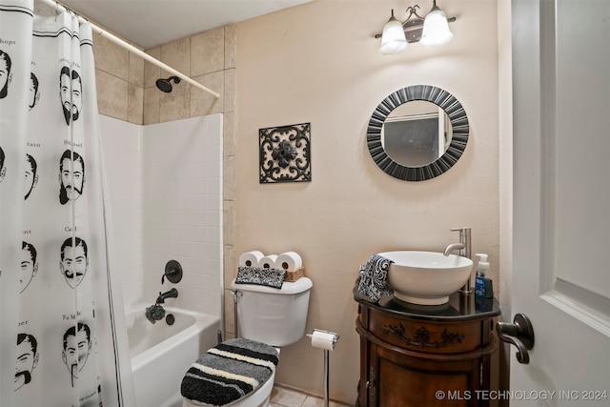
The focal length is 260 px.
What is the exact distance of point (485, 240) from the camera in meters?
1.33

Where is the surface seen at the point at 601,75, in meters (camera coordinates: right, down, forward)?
(0.39, -0.17, 0.35)

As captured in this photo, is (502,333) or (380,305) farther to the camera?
(380,305)

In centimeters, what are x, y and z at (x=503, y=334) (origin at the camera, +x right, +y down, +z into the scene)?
(42, 27, 55)

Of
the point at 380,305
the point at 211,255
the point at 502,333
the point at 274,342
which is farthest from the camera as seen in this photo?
the point at 211,255

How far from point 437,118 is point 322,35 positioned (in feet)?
2.89

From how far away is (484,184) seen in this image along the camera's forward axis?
4.39 feet

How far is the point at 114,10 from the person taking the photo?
5.70 feet

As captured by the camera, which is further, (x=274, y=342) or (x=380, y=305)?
(x=274, y=342)

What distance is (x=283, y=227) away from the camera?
174cm

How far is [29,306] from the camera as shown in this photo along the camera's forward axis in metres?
0.86

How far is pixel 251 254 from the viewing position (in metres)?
1.67

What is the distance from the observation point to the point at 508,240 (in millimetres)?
1161

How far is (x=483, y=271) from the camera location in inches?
48.6

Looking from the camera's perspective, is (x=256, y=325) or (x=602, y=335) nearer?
(x=602, y=335)

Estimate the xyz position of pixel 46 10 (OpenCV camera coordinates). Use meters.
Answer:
(-1.01, -0.75, 1.03)

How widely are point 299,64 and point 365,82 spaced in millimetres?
462

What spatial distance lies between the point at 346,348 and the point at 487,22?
75.7 inches

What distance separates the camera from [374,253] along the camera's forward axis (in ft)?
4.99

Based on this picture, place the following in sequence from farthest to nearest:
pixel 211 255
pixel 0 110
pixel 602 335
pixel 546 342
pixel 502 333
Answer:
1. pixel 211 255
2. pixel 0 110
3. pixel 502 333
4. pixel 546 342
5. pixel 602 335

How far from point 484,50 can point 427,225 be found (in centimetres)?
93

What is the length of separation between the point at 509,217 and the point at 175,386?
1.92 meters

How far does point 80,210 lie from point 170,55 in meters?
1.68
